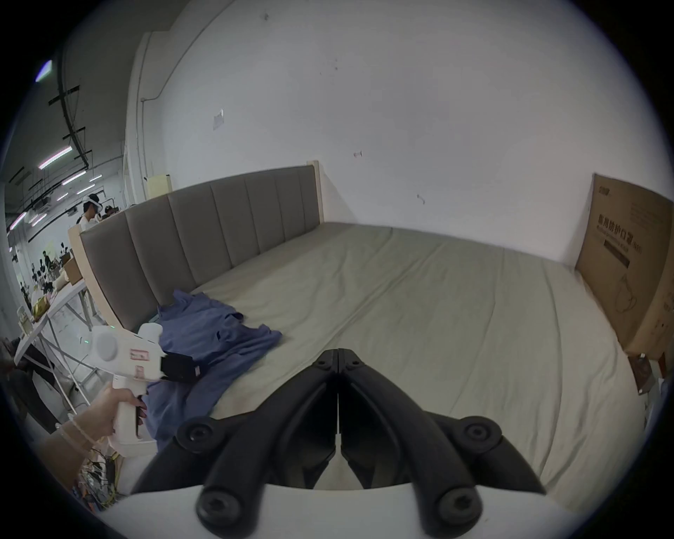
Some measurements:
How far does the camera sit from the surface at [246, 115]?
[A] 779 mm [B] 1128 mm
[B]
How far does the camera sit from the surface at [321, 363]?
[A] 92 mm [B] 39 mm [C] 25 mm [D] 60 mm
[A]
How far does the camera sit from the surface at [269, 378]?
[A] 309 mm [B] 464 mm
[A]
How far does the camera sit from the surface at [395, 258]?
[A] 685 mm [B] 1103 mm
[A]
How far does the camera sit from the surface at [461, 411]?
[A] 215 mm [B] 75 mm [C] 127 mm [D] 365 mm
[A]
